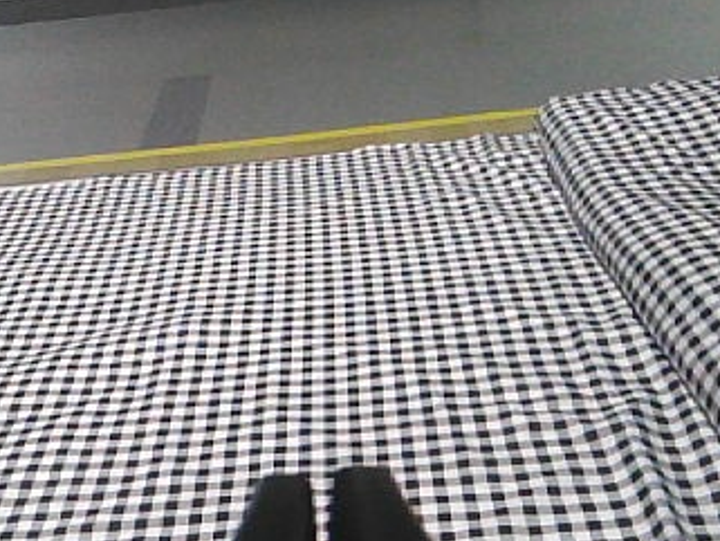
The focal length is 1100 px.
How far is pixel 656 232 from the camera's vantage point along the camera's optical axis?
3.466ft

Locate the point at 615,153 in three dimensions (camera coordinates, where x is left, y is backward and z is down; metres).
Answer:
(-0.281, -1.241, -0.129)

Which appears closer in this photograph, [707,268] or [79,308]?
[707,268]

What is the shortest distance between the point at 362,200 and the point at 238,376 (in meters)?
0.399

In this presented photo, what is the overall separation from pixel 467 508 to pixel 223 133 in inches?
95.86

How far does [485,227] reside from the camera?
4.051ft

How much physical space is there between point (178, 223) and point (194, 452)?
486 mm

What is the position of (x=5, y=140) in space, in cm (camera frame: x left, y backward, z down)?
(106.4, -331.0, -39.0)

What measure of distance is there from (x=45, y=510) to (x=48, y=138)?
2.578 meters

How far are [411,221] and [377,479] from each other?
46.05 inches

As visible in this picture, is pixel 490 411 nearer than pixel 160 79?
Yes

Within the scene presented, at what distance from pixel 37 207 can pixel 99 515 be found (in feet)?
2.266

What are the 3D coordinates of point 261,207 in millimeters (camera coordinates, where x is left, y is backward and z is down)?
(122, -1361, -77)

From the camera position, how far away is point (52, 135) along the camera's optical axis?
3.299m

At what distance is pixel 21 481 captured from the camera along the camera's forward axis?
901 millimetres

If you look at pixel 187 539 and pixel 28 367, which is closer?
pixel 187 539

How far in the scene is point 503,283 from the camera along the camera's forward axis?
1115 mm

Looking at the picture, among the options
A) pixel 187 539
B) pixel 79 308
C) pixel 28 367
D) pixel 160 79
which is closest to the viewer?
pixel 187 539

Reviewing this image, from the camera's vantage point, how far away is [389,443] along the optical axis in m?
0.899

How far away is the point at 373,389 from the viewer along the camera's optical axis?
970mm

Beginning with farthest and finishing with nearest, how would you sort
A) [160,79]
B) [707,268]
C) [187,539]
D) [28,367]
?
[160,79] > [28,367] > [707,268] > [187,539]

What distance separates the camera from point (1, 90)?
12.401ft

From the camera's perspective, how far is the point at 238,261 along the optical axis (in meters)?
1.231
